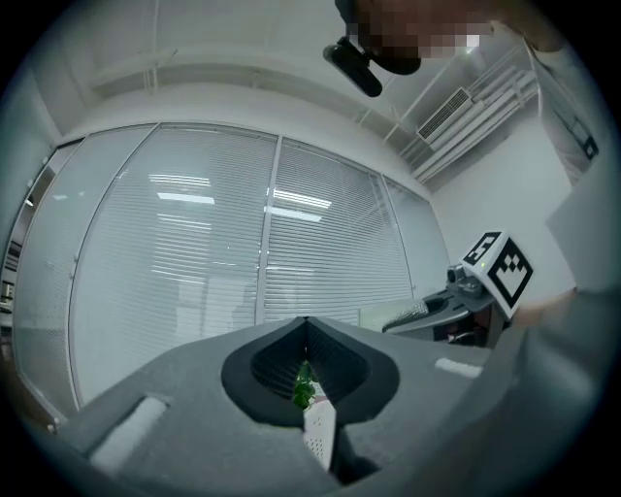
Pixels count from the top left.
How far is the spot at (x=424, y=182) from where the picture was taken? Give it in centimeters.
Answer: The spot at (x=424, y=182) has a depth from the camera of 202.5 cm.
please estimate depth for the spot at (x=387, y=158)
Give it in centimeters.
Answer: The distance between the lens and the spot at (x=387, y=158) is 171.7 cm.
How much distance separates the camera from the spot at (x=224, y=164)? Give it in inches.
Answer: Relative to the camera, the spot at (x=224, y=164) sits at a depth of 30.2 in.
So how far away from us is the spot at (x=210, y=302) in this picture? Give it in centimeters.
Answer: In camera coordinates, the spot at (x=210, y=302) has a depth of 51.6 cm.
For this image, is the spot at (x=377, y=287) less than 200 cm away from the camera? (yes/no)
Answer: yes
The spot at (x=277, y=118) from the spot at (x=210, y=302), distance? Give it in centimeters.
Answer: distance from the spot at (x=277, y=118) to the spot at (x=210, y=302) is roughly 161.8 cm
